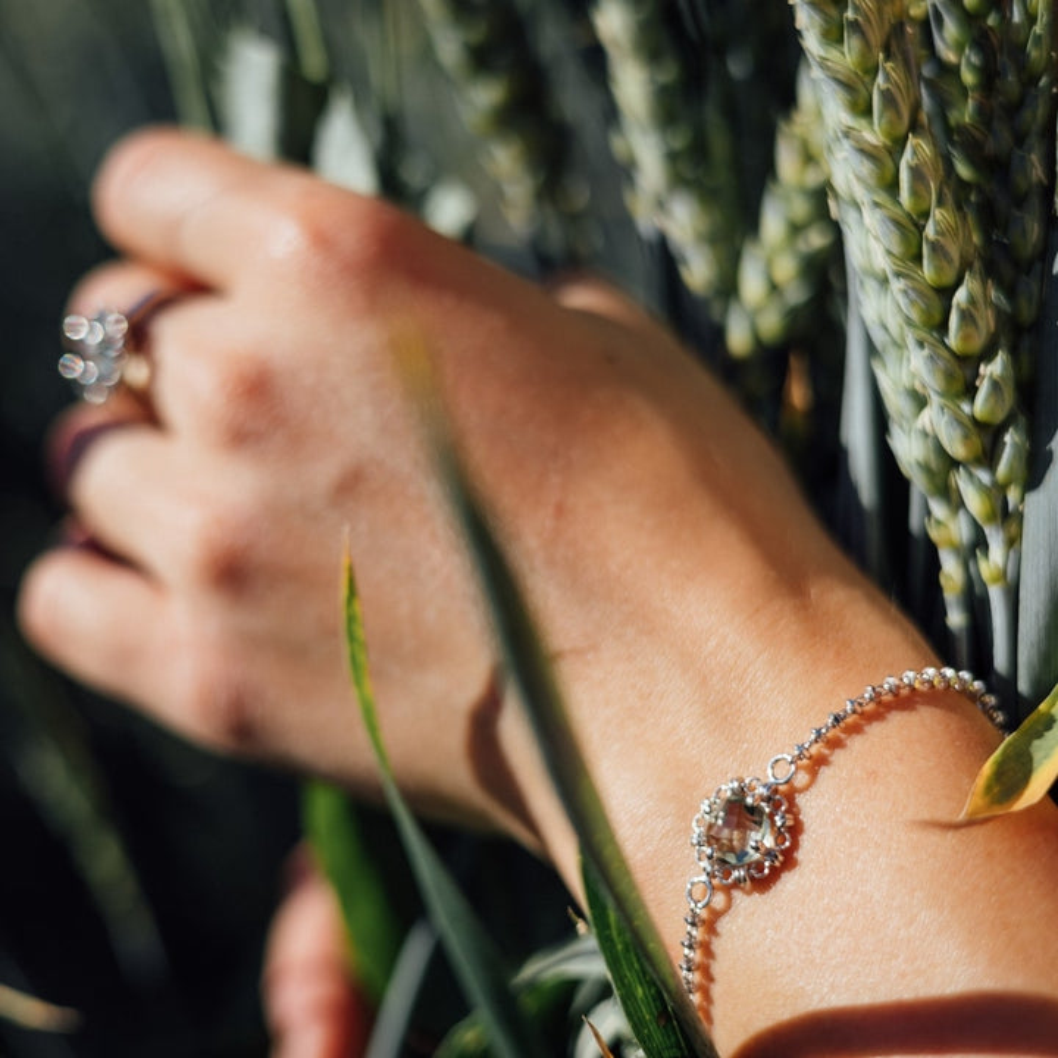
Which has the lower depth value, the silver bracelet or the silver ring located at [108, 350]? the silver bracelet
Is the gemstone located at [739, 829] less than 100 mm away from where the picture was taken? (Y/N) N
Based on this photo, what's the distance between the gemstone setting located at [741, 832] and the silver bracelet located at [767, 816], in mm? approx. 4 mm
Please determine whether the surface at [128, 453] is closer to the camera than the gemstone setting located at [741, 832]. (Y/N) N
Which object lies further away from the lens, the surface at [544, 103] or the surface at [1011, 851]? the surface at [544, 103]
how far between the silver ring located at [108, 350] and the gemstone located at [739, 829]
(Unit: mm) approx. 138 mm
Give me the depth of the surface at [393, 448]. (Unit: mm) approx. 264 mm
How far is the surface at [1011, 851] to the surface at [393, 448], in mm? approx. 100 mm
